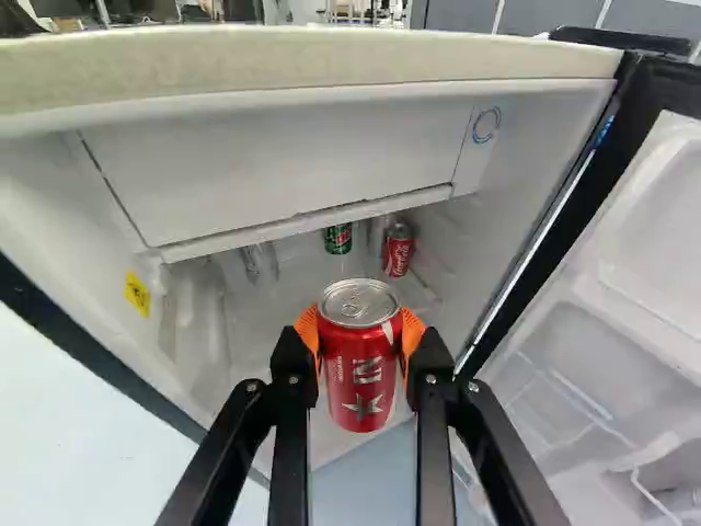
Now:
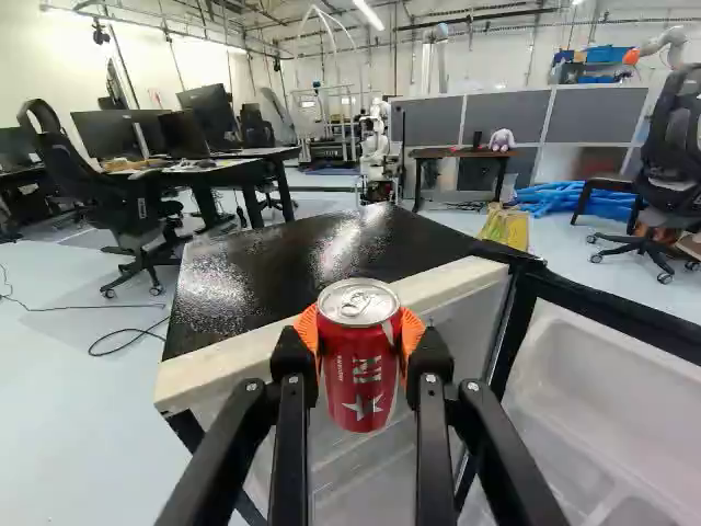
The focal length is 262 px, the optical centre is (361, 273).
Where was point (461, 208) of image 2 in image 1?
hidden
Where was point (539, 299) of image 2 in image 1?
[665, 114]
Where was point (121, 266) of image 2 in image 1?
hidden
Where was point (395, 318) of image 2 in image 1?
moved
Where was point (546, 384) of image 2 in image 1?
[626, 265]
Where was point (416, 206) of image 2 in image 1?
hidden
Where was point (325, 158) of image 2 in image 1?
hidden
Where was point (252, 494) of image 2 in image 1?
[161, 382]
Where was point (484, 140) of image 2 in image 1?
hidden
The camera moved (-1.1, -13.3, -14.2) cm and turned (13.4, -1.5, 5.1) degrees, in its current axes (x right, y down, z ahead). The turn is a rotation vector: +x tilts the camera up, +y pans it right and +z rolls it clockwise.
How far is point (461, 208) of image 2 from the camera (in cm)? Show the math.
Match in image 1: hidden, so can't triangulate
Estimated depth ≈ 326.3 cm
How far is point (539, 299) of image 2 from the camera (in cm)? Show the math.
Match in image 1: (665, 114)
Lens distortion: too large to triangulate
Estimated depth ≈ 35.7 cm
